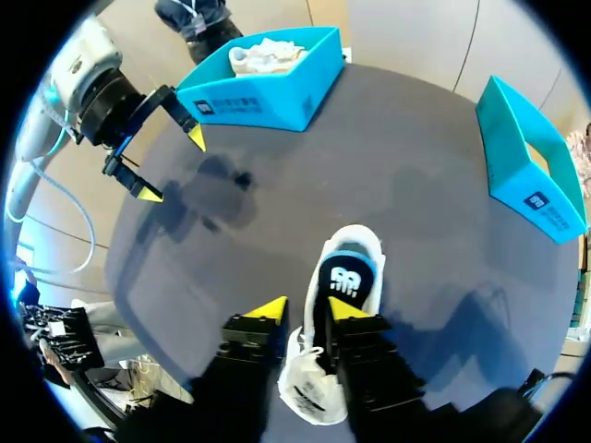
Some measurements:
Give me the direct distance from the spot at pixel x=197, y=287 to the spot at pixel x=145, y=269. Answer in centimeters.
The direct distance between the spot at pixel x=197, y=287 and the spot at pixel x=145, y=269 works out to 20.5 cm.
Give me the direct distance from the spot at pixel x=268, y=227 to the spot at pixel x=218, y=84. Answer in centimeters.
The direct distance between the spot at pixel x=268, y=227 and the spot at pixel x=218, y=84 works out to 30.5 cm.
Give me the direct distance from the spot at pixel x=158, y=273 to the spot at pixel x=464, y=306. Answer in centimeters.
The direct distance between the spot at pixel x=158, y=273 and the spot at pixel x=464, y=306 works out to 62.1 cm.
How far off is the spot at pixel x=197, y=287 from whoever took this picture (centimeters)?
From the lens, the spot at pixel x=197, y=287 is about 31.6 cm away.
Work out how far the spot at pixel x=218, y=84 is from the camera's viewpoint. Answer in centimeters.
The distance between the lens and the spot at pixel x=218, y=84 is 27.4 cm.
